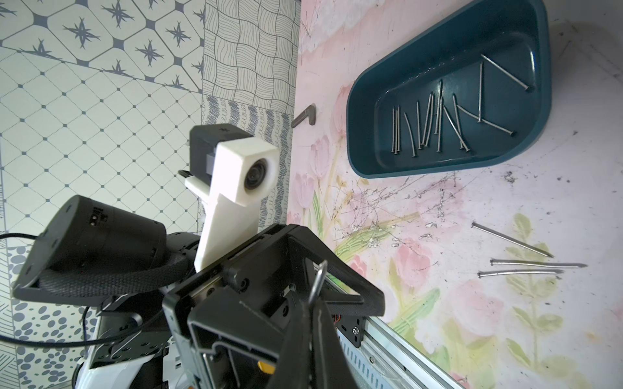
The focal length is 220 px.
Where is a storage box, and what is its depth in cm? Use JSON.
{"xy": [356, 135], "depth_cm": 39.0}
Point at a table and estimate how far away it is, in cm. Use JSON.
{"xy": [472, 195], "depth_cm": 28.6}
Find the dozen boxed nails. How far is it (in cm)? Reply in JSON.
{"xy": [438, 124], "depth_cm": 31.6}
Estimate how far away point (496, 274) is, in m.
0.26
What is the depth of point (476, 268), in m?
0.28
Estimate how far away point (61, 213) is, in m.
0.15
